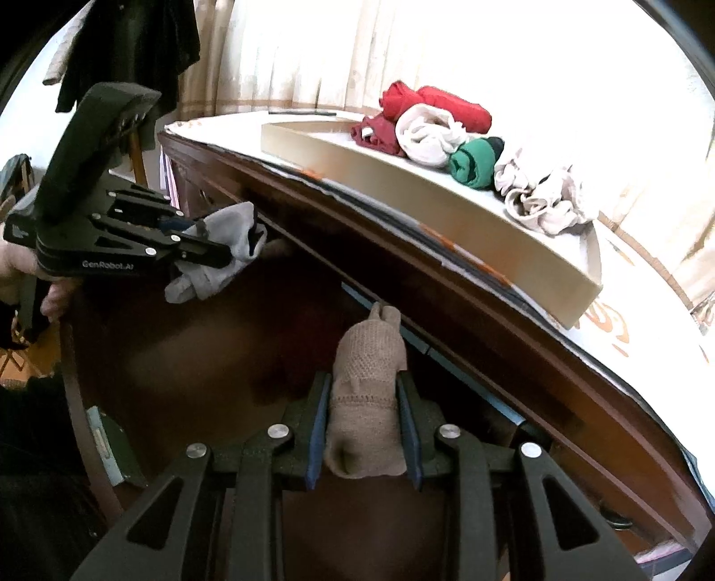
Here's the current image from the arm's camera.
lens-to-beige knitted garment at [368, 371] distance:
104 mm.
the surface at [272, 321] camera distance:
282 mm.
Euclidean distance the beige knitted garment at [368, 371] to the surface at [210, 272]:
143 mm.
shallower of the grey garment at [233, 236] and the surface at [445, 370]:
The grey garment at [233, 236].
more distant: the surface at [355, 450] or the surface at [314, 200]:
The surface at [314, 200].
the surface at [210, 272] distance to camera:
177 mm.
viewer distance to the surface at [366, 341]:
114 mm.
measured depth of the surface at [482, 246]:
131 mm.
